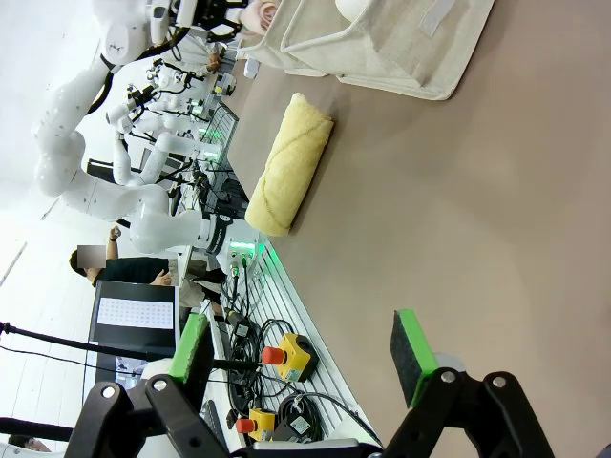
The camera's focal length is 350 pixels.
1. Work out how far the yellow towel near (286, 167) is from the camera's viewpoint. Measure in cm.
52.2
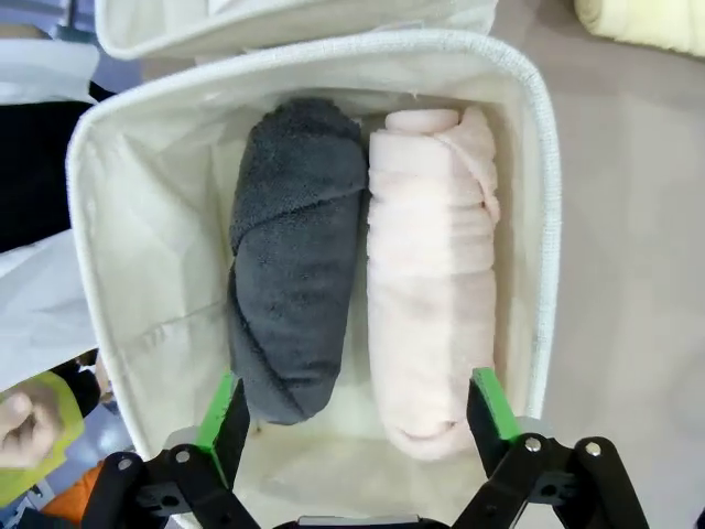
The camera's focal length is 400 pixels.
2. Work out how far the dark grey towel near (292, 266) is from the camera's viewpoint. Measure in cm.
22.2
